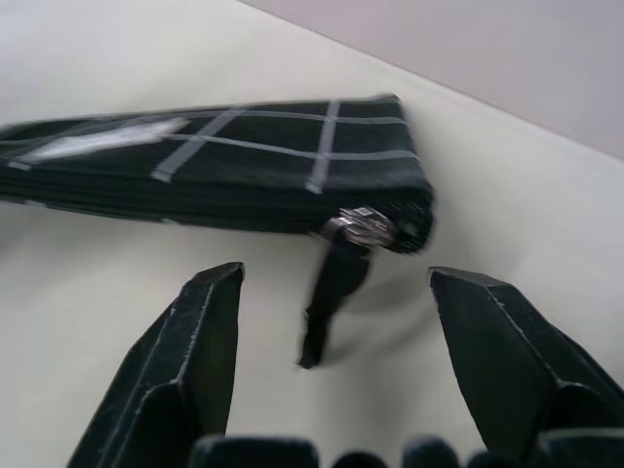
Input: The spot at (310, 233) further away than the spot at (477, 299)?
Output: Yes
Input: From the camera, how far is the spot at (221, 274), in centimetres?
Output: 9.5
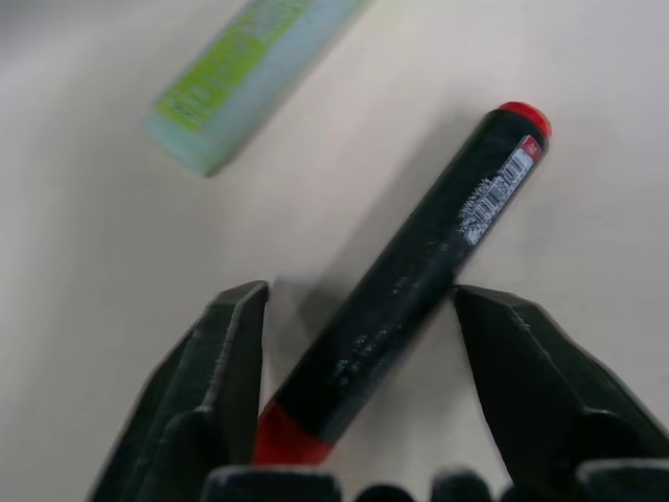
Input: The spot at (260, 201) further away than the spot at (392, 302)?
Output: Yes
Input: From the camera, how far is the spot at (327, 22), in centimetres?
Output: 13.5
